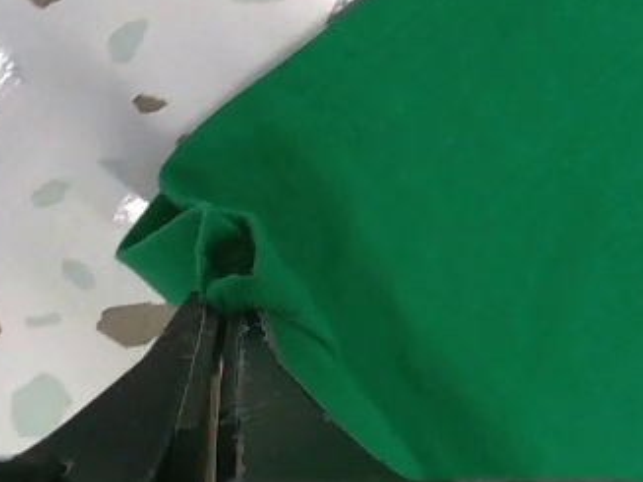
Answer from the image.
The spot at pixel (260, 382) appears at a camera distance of 9.9 centimeters.
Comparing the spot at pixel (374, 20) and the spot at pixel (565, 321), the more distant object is the spot at pixel (565, 321).
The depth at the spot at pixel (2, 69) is 20.0 centimeters.
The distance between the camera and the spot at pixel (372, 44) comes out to 21.5 centimeters.
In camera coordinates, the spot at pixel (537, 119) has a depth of 23.2 centimeters.
